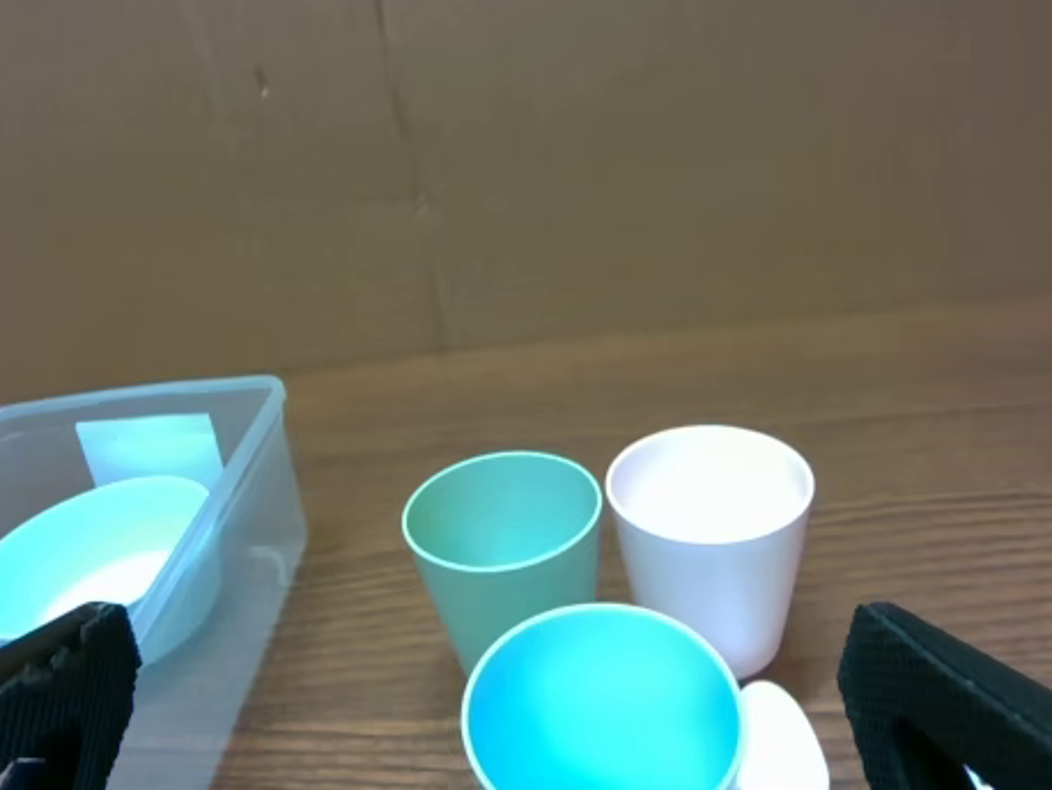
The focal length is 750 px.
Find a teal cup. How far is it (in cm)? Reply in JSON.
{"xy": [501, 513], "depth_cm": 33.1}
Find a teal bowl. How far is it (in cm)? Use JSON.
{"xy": [605, 710], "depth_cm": 24.2}
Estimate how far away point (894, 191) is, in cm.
54.9
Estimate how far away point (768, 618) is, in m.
0.28
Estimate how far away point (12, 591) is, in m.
0.37
